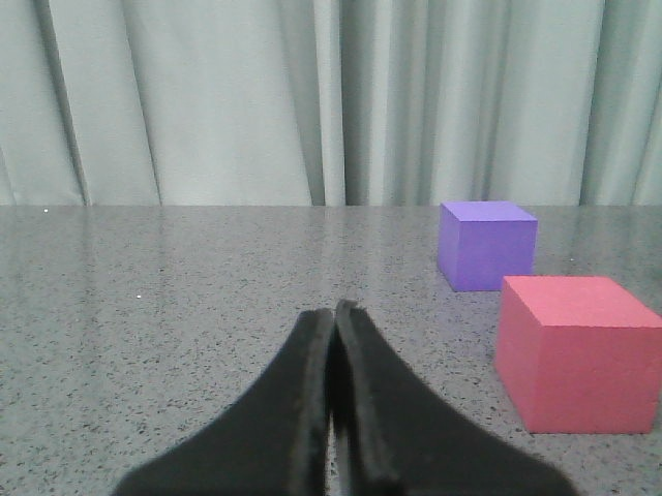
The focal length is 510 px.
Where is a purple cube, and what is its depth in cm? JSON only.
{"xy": [486, 237], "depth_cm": 39.7}
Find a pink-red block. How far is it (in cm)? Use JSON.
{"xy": [580, 343], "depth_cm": 23.7}
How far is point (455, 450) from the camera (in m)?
0.064
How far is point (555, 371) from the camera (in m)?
0.243
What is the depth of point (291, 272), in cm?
45.1
